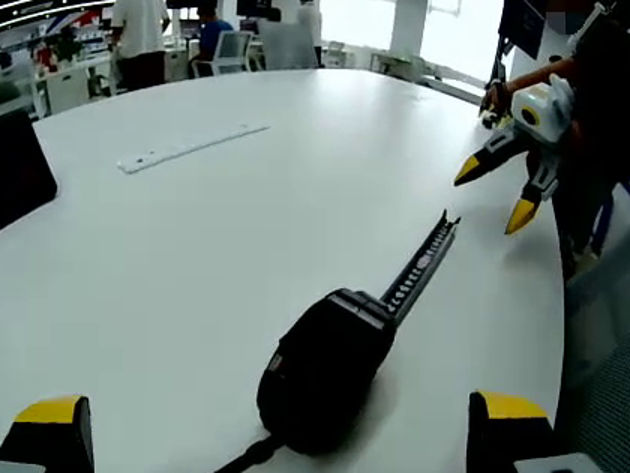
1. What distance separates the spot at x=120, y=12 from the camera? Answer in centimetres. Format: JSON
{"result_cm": 193.0}
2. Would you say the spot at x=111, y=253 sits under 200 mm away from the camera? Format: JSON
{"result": false}
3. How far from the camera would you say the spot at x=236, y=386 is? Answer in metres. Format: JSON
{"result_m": 0.192}
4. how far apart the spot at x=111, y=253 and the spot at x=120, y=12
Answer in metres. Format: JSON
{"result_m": 3.016}
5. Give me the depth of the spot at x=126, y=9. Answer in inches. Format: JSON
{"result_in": 75.5}
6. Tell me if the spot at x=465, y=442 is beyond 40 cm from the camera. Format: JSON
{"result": false}
